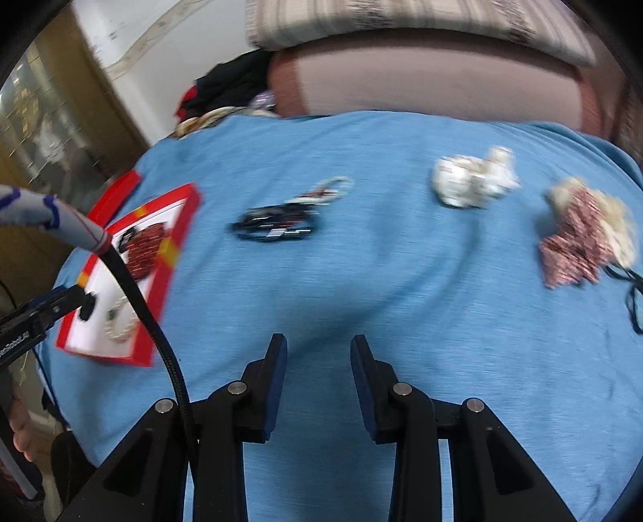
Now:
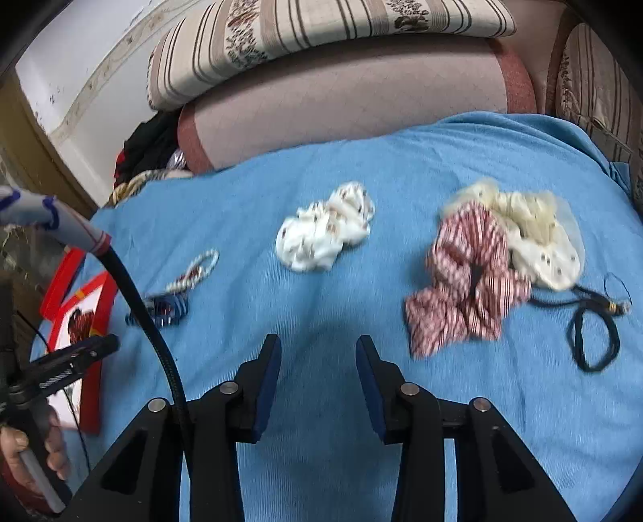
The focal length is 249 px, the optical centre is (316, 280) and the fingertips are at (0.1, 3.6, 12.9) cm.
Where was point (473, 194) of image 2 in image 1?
[574, 184]
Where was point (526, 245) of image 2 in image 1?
[608, 227]
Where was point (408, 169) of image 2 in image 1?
[516, 154]
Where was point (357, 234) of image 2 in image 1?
[513, 186]
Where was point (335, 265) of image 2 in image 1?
[487, 207]
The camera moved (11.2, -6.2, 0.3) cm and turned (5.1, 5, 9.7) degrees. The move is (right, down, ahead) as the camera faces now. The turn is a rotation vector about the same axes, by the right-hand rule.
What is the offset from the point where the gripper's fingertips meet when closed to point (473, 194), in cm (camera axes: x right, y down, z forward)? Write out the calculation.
Same point in image 1: (574, 184)
Lens distortion: too large to triangulate
Estimated depth ≈ 16.9 cm
Right of the camera ≈ 13.1 cm
Down from the camera ≈ -7.2 cm
From the fingertips = (right, down, depth) - fingertips = (13.1, -7.2, 16.9) - (0.1, 3.6, 12.9) = (13.0, -10.8, 4.0) cm
Would the fingertips close on that exact spot? no
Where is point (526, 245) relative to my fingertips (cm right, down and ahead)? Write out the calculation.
Same point in image 1: (608, 227)
Lens distortion: too large to triangulate
Estimated depth ≈ 12.9 cm
Right of the camera ≈ 15.0 cm
Down from the camera ≈ -2.5 cm
From the fingertips = (right, down, depth) - fingertips = (15.0, -2.5, 12.9) - (0.1, 3.6, 12.9) = (14.9, -6.1, 0.0) cm
Would the fingertips close on that exact spot? no
